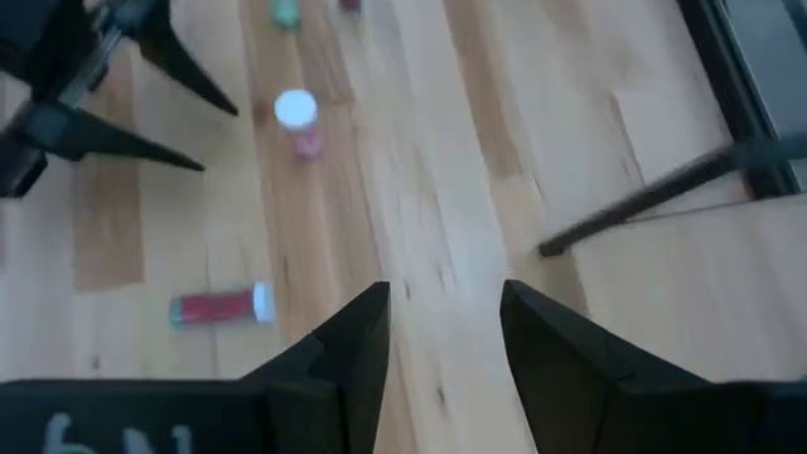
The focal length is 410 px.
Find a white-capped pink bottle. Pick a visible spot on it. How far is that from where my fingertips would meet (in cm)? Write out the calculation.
Where the fingertips would meet: at (447, 298), depth ≈ 10.9 cm
White-capped pink bottle: at (295, 109), depth ≈ 26.1 cm
Ahead = object depth − fingertip depth = 26.1 − 10.9 = 15.2 cm
Right of the fingertips ≈ -8.2 cm
Down from the fingertips ≈ -9.5 cm
Total distance = √(ahead² + right² + down²) = √(15.2² + (-8.2)² + (-9.5)²) = 19.7 cm
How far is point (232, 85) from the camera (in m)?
0.328
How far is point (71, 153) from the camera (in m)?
0.230
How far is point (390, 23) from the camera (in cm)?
35.5
